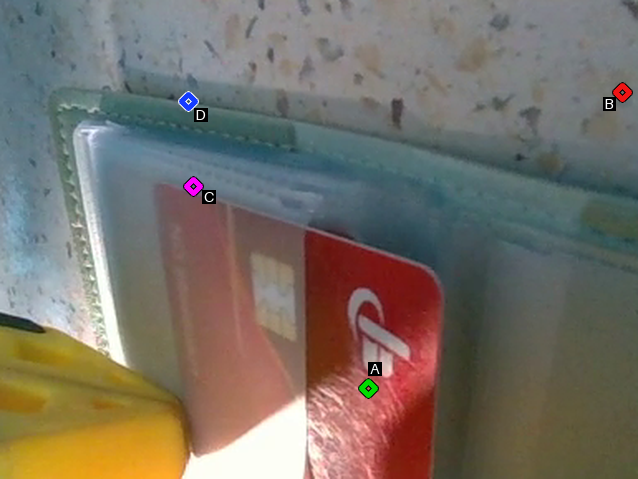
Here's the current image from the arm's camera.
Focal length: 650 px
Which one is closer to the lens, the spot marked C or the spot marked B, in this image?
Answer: the spot marked B
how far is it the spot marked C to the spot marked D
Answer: approx. 2.3 centimetres
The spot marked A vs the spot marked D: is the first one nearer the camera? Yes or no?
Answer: yes
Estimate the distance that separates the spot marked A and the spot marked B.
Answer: approx. 4.3 centimetres
